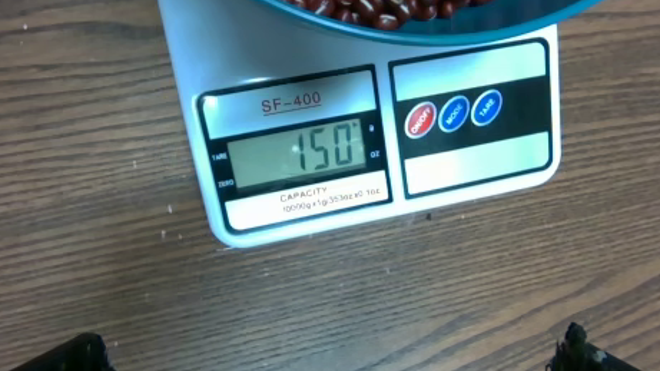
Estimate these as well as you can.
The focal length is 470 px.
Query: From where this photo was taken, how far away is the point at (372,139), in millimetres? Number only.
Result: 187
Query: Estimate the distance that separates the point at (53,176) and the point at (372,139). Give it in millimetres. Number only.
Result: 129
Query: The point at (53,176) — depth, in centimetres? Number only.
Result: 18.8
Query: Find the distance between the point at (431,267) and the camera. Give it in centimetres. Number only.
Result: 21.5
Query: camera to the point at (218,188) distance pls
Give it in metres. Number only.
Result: 0.182
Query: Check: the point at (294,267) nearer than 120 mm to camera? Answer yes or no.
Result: No
